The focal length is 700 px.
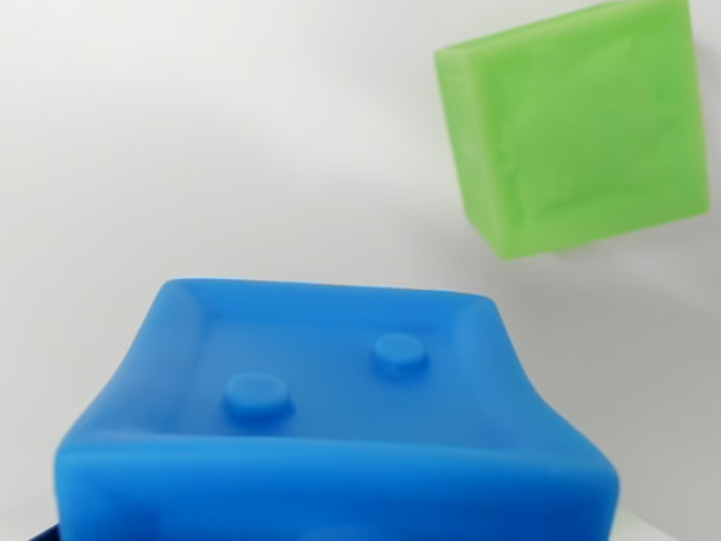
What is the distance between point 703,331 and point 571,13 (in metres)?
0.116

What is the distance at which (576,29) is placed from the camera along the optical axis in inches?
6.72

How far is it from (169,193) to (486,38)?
4.33 inches

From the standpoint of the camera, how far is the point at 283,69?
218 millimetres

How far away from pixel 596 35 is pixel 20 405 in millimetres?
218

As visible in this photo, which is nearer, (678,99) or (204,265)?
(678,99)

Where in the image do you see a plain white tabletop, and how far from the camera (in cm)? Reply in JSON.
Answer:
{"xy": [91, 113], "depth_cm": 22.0}

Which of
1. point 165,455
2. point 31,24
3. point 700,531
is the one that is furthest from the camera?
point 700,531

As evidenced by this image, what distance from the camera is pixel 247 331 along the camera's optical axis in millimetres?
103

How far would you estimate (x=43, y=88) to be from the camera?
0.217 metres

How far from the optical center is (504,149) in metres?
0.178

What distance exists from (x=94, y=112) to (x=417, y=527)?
0.186 m

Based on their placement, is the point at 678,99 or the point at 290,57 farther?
the point at 290,57

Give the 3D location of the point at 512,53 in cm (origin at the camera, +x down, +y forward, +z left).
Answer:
(-5.2, 17.2, -3.6)

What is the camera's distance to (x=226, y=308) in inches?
4.20

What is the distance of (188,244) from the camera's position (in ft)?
0.762

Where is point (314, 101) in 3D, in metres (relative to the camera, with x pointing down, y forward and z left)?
(-0.053, 0.221, 0.014)

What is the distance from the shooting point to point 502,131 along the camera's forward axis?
0.579ft
